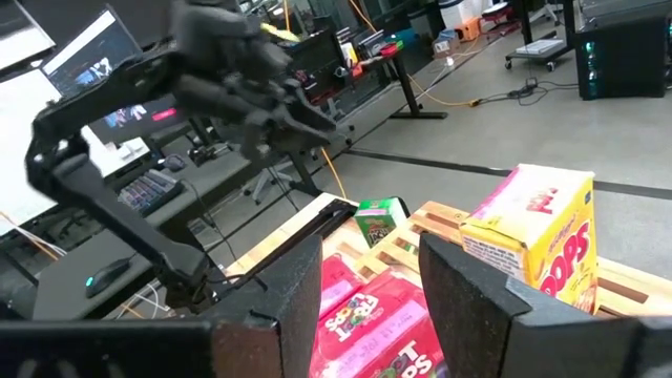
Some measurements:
> What is the distance between pixel <450, 107> and pixel <312, 116>, measured point to point?
a) 10.5ft b) 19.1ft
a) 10.5ft
> How far would I have to move to get from pixel <558, 42> to pixel <250, 142> in a straight line?
a) 5.3ft b) 19.2ft c) 12.5ft d) 8.2ft
c) 12.5ft
> camera to pixel <450, 107> distance pls
a) 3.4ft b) 6.1ft c) 11.1ft
c) 11.1ft
